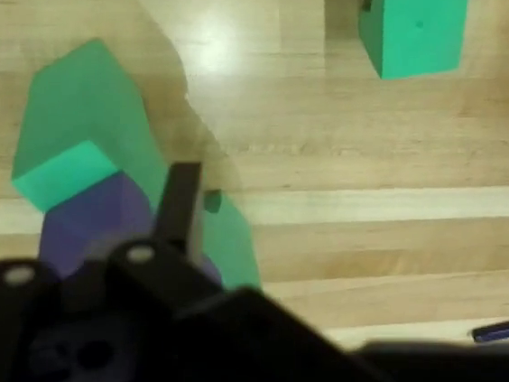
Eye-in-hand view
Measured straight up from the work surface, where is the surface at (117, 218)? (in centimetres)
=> 10.2
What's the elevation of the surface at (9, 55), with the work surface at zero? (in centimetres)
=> 0.0
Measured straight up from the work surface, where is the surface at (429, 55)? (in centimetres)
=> 4.0
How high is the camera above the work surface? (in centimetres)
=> 27.3
